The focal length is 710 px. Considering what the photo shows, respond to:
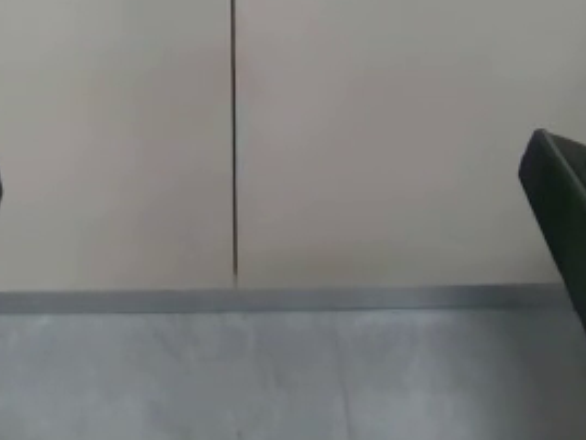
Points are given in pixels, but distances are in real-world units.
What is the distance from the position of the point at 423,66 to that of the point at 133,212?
0.970 ft

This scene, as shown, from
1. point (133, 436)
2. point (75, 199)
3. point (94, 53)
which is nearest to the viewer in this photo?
point (94, 53)

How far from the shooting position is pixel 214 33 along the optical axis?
1.754ft

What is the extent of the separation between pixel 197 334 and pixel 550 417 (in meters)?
0.40

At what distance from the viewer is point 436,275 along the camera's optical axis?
78.3 centimetres

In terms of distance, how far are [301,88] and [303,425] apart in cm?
38.1

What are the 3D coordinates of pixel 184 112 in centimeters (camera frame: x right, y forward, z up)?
(-9.3, 58.6, 9.1)

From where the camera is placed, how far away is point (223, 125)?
23.64 inches

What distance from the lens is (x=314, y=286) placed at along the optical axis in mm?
774

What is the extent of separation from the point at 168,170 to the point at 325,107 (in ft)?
0.50

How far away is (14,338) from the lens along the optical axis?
799 millimetres

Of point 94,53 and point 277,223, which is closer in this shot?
point 94,53

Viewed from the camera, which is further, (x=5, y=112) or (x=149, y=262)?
(x=149, y=262)

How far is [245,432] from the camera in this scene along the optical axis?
76.0cm

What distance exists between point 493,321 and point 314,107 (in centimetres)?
41.6

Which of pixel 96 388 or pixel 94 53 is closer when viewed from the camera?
pixel 94 53

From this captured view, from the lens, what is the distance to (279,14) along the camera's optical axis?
1.737 ft

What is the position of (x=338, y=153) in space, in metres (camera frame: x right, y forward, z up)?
(0.039, 0.639, 0.060)

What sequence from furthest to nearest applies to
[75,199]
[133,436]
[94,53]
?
1. [133,436]
2. [75,199]
3. [94,53]

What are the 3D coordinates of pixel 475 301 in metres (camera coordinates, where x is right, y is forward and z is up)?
(0.217, 0.881, -0.098)

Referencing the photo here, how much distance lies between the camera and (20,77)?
541mm

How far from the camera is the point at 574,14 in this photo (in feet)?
1.85

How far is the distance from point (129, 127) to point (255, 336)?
1.106ft
